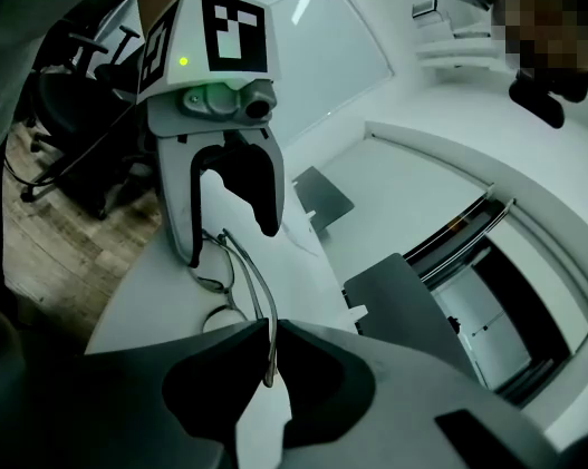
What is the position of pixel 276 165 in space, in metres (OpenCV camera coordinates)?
(-0.017, -0.068, 0.158)

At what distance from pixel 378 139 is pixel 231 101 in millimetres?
1895

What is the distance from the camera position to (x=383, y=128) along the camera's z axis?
1.382 m

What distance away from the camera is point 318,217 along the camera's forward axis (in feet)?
3.278

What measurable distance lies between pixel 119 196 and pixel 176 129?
1.258 metres

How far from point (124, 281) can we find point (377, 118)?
2116 mm

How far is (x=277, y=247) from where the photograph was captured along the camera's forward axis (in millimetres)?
323

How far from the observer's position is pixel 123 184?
0.809 m

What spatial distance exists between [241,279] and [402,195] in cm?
115.3

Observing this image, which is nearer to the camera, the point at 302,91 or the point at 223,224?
the point at 223,224

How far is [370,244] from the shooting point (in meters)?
0.933

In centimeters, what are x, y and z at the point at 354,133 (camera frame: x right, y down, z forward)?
(67.5, -109.5, 165.6)

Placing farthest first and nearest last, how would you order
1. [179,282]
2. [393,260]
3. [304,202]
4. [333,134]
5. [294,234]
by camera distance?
[333,134]
[304,202]
[393,260]
[294,234]
[179,282]

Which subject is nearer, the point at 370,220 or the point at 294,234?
the point at 294,234

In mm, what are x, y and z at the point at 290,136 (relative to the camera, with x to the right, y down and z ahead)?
(-16, -1005, 1592)

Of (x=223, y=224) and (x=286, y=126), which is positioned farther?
(x=286, y=126)

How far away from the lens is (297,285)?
304 millimetres

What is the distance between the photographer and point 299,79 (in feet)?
4.179

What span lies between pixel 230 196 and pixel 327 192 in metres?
0.922

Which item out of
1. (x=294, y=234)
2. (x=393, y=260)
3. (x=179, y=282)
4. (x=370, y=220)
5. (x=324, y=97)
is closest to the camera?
(x=179, y=282)

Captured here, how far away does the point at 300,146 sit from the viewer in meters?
1.665

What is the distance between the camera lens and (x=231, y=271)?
0.169 meters

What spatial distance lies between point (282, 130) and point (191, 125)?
174.9 cm
